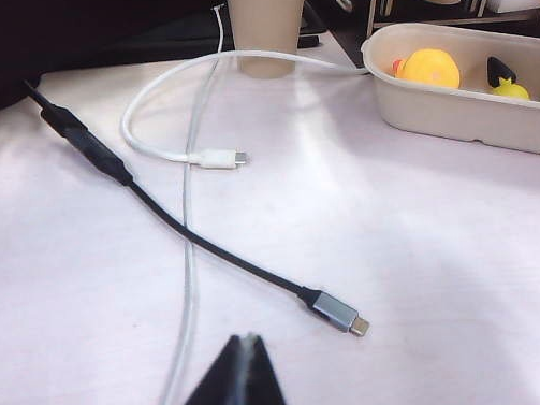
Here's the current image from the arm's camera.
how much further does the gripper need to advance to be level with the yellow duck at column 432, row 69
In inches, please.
roughly 11.7 inches
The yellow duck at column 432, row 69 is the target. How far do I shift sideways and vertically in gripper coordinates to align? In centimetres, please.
right 11.1 centimetres; down 4.4 centimetres
